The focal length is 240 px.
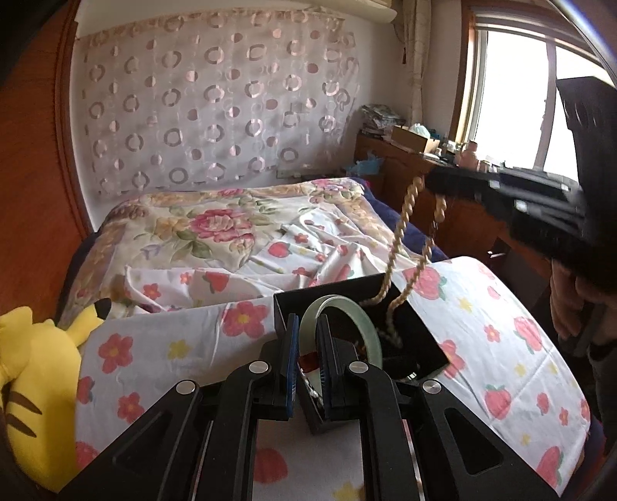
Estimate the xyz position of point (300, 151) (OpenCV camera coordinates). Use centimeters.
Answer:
(-6.4, -94.3, 187.3)

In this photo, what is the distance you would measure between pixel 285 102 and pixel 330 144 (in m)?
0.55

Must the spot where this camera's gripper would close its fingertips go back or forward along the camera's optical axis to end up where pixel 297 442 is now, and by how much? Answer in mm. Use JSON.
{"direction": "forward", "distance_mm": 30}

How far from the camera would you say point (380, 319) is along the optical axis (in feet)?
0.84

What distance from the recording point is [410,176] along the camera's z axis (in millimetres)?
1551

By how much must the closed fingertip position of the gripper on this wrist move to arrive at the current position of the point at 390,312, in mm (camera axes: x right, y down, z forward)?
(86, 18, 103)

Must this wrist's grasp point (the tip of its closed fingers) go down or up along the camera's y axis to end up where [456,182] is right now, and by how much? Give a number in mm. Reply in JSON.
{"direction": "up", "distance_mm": 85}

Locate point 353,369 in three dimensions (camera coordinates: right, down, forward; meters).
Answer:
(0.016, 0.038, 0.077)

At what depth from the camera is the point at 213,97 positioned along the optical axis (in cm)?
134.0

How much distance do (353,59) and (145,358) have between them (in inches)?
90.61

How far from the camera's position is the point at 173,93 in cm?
118.3

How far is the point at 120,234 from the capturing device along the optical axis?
73.9cm

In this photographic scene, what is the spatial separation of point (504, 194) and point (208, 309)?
0.988 feet

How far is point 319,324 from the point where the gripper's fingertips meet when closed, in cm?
2.2

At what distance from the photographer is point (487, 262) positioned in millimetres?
839

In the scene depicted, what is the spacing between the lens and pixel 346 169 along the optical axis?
1.85 m

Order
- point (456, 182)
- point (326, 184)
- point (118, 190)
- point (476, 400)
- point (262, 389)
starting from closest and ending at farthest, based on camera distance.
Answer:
point (262, 389) → point (456, 182) → point (476, 400) → point (326, 184) → point (118, 190)

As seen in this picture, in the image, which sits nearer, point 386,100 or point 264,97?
point 264,97

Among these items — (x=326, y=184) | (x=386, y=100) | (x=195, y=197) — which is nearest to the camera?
(x=195, y=197)

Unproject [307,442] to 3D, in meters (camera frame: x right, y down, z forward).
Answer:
(0.000, 0.156, 0.161)

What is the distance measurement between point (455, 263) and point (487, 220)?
1.04 metres

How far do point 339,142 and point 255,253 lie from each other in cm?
161.9

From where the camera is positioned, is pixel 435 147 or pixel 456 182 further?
pixel 435 147

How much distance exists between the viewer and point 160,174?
1517 millimetres

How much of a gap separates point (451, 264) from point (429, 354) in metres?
0.25

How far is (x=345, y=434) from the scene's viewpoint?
0.17 meters

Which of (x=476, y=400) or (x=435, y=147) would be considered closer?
(x=476, y=400)
